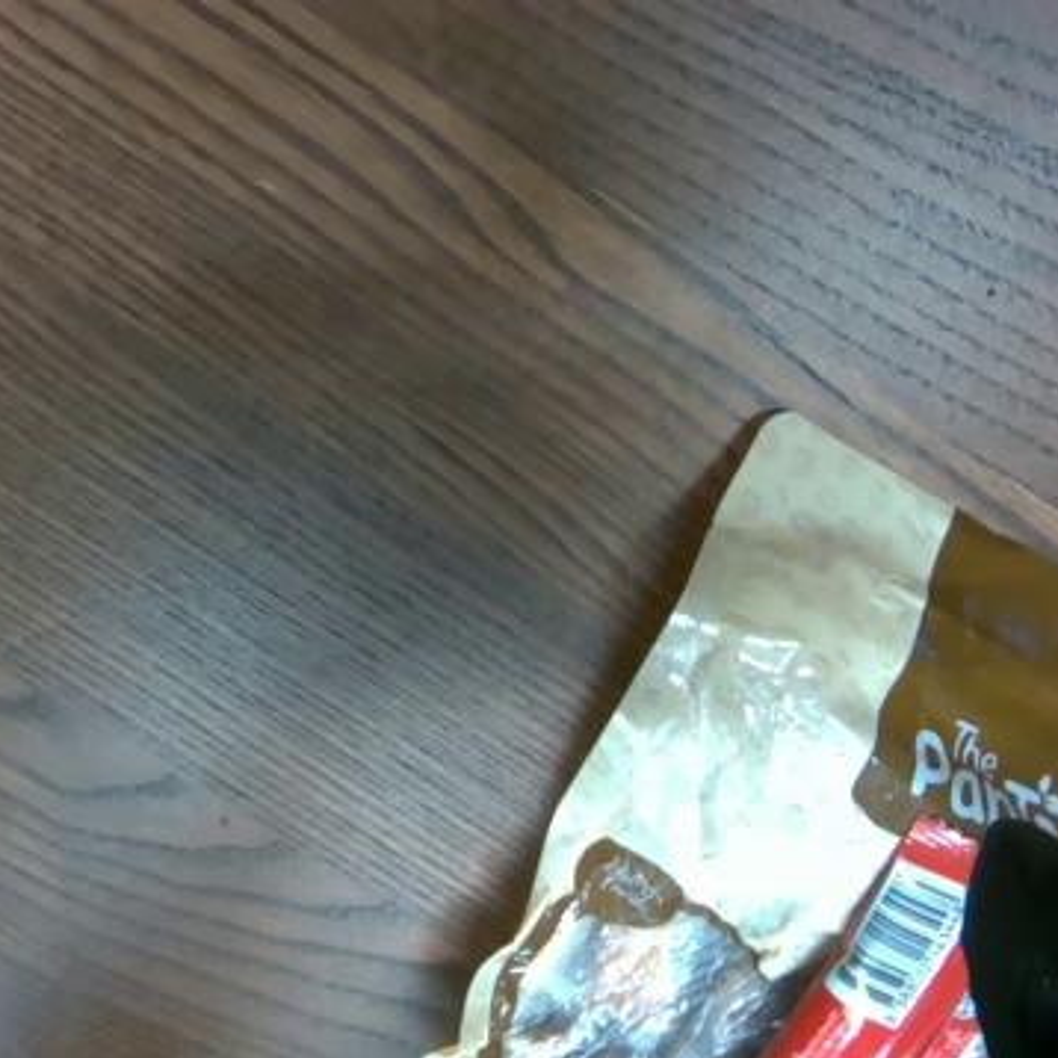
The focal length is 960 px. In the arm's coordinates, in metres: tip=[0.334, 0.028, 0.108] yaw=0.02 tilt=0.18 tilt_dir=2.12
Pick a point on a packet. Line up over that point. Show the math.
Packet: pixel (899, 675)
Spot straight below the gripper: (494, 536)
Gap right in the picture ≈ 0.080 m
Gap up in the picture ≈ -0.020 m
Picture right, in the arm's axes = (cos(yaw), sin(yaw)) = (cos(0.02), sin(0.02)) = (1.000, 0.020)
Picture up, in the arm's axes = (-sin(yaw), cos(yaw)) = (-0.020, 1.000)
Move = gap right × picture right + gap up × picture up = 0.080 × (1.000, 0.020) + (-0.020) × (-0.020, 1.000) = (0.080, -0.018) m
Goal = tip + move = (0.334, 0.028) + (0.080, -0.018) = (0.414, 0.010) m
Length of the move = √(0.080² + (-0.018)²) = 0.082 m
Lined up to begin with (within 0.02 m)? 0.082 ≥ 0.02, so no
